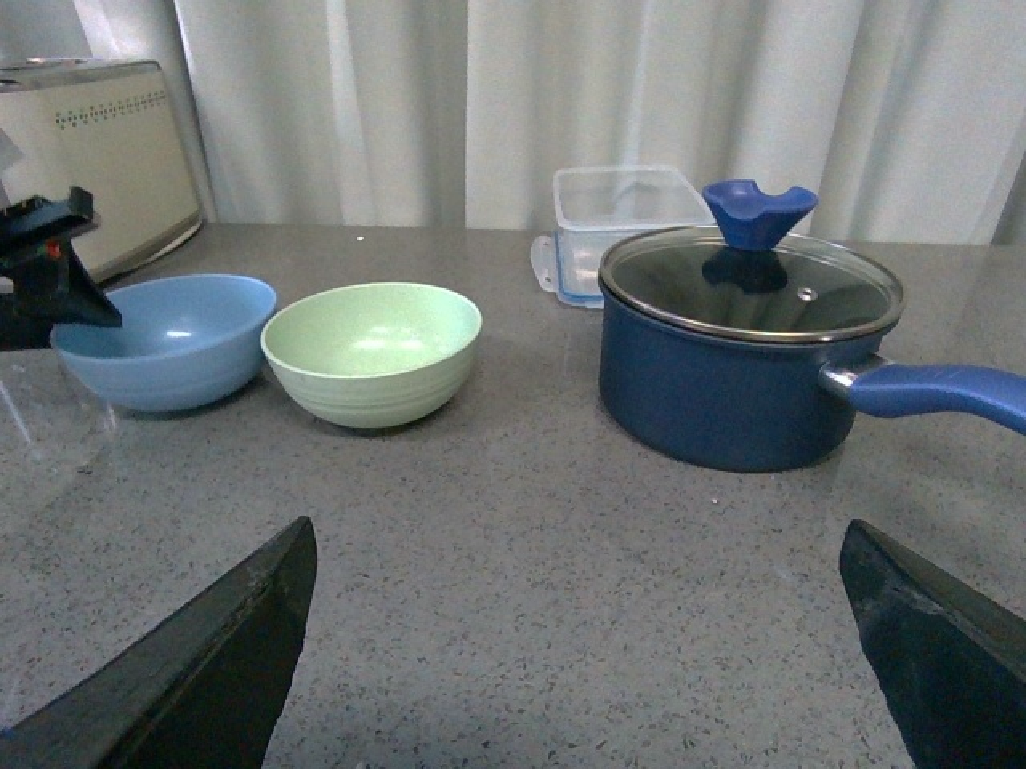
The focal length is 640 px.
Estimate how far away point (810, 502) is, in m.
0.34
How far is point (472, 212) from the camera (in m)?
0.76
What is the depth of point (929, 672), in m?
0.08
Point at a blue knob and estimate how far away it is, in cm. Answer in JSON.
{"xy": [754, 220], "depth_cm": 33.6}
